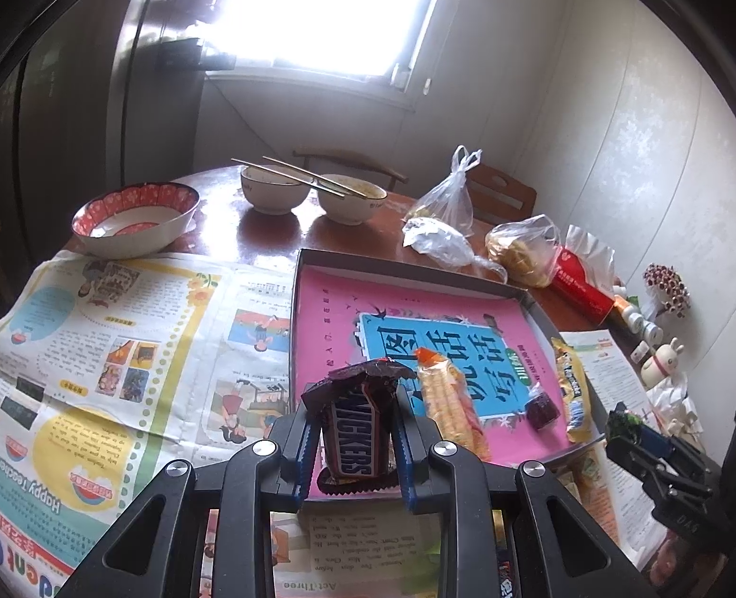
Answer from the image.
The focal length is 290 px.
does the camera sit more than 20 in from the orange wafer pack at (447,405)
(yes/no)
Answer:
No.
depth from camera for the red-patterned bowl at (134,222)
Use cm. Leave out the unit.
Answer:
29.5
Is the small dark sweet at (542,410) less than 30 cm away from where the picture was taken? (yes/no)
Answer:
Yes.
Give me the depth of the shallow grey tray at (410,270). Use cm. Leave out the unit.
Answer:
32.0
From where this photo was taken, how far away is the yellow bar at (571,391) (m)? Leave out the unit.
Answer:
0.232
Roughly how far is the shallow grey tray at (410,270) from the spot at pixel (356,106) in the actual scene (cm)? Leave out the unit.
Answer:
108.1
